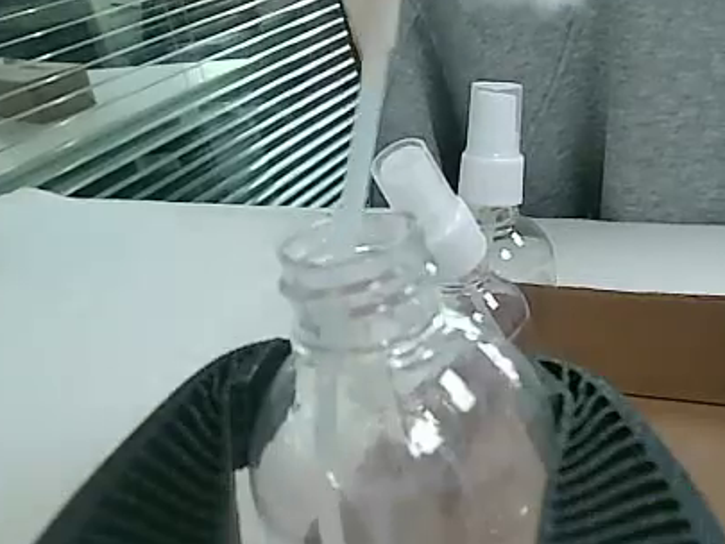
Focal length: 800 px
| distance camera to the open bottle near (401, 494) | 10.9 cm |
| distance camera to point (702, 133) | 46.7 cm |
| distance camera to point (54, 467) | 38.0 cm |
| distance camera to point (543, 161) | 55.8 cm |
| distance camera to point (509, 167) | 28.4 cm |
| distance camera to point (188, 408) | 10.9 cm |
